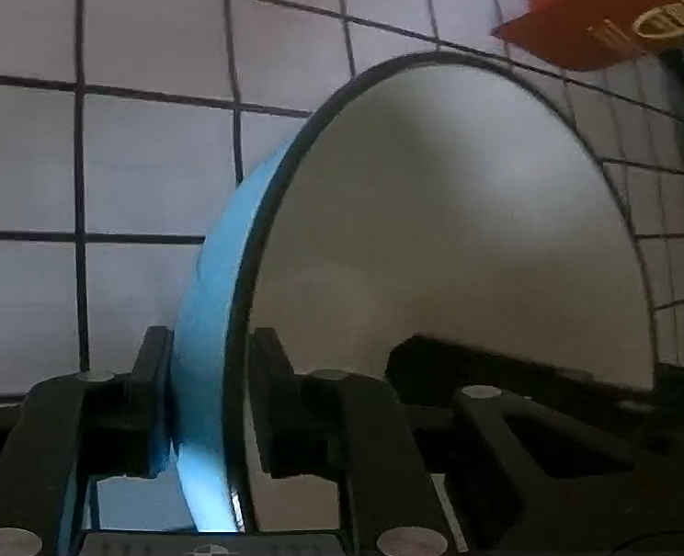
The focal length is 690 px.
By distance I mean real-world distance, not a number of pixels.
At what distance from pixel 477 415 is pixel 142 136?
0.400 ft

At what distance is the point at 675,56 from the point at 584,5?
0.684 feet

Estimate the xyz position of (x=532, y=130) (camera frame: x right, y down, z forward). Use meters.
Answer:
(0.051, -0.037, 0.172)

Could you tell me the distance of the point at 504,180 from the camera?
185 mm

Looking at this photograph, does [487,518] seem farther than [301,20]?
No

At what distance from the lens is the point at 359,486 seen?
75mm

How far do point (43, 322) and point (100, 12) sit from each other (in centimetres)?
8.6

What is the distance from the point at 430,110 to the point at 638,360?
99 millimetres

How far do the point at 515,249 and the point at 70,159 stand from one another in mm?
127

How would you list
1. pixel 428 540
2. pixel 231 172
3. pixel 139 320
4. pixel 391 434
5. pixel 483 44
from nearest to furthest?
pixel 428 540 → pixel 391 434 → pixel 139 320 → pixel 231 172 → pixel 483 44

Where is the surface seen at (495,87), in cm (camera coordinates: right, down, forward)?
(3.8, -4.5, 15.9)

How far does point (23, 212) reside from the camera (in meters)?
0.150

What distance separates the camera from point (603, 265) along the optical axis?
0.188 metres

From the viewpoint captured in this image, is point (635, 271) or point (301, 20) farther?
point (301, 20)

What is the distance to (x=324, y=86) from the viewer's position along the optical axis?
21.5cm

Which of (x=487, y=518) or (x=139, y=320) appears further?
(x=139, y=320)

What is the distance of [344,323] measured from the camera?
0.183 meters

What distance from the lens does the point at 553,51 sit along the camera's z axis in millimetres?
294

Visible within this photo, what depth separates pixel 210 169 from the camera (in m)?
0.186

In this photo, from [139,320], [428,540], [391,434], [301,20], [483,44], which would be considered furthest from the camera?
[483,44]

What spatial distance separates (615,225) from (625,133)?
19.6 centimetres

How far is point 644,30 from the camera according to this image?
266 millimetres

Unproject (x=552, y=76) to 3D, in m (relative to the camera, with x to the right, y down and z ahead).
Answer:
(0.104, -0.092, 0.308)
